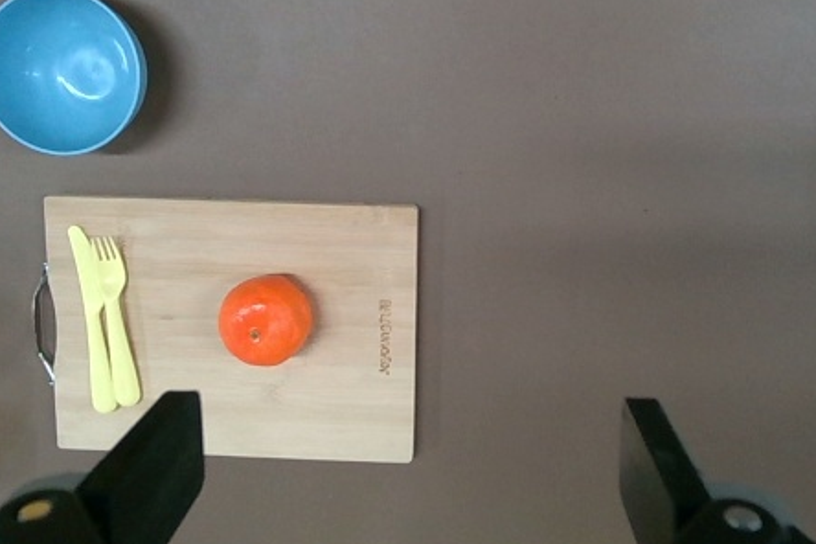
When grasped by the same hand, would the glossy orange-red round orange seen at (x=265, y=315) stick out further from the fingers than the wooden board seen at (x=339, y=403)?
no
If claim one is that the wooden board seen at (x=339, y=403) is narrower than the glossy orange-red round orange seen at (x=265, y=315) and claim two is that the wooden board seen at (x=339, y=403) is wider than the glossy orange-red round orange seen at (x=265, y=315), which is accurate, claim one or claim two?
claim two
